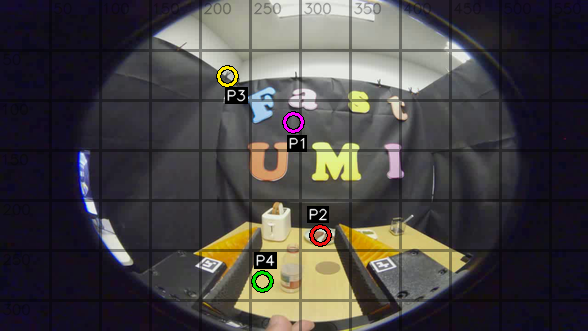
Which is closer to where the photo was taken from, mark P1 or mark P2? Mark P2.
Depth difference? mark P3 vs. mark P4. 0.687 m.
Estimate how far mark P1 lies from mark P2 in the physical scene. 0.930 m.
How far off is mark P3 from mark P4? 1.734 m.
